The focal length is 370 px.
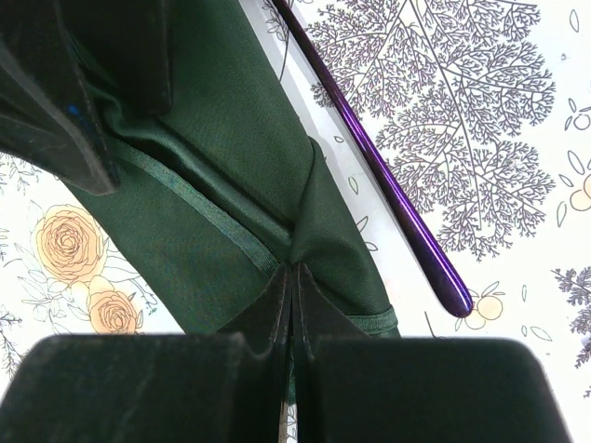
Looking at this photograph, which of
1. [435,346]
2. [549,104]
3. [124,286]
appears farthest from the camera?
[124,286]

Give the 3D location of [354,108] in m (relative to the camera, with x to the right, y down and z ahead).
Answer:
(0.023, -0.045, 0.146)

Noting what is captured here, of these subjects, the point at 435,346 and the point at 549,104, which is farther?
the point at 549,104

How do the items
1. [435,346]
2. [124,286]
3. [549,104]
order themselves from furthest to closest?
1. [124,286]
2. [549,104]
3. [435,346]

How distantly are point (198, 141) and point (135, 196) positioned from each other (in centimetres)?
3.7

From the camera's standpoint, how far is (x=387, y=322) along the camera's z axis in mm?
147

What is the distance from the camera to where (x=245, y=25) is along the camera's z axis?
145mm

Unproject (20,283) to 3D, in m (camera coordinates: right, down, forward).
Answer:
(-0.140, 0.032, 0.185)

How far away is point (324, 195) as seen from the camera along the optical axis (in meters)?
0.143

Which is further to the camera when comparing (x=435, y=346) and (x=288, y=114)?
(x=288, y=114)

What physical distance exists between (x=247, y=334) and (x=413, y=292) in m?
0.093

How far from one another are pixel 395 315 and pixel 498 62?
105 millimetres

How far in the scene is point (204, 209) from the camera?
5.92 inches

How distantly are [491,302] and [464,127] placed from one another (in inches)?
2.78

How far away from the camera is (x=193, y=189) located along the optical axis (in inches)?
5.90

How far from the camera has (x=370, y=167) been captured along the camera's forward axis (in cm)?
14.7

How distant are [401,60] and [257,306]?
0.356 feet

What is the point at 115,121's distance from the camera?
14.7 cm

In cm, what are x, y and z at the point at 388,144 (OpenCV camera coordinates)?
(3.7, -3.1, 14.6)

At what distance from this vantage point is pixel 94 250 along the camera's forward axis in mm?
175

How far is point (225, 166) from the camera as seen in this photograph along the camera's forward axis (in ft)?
0.493

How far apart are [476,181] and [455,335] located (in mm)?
63
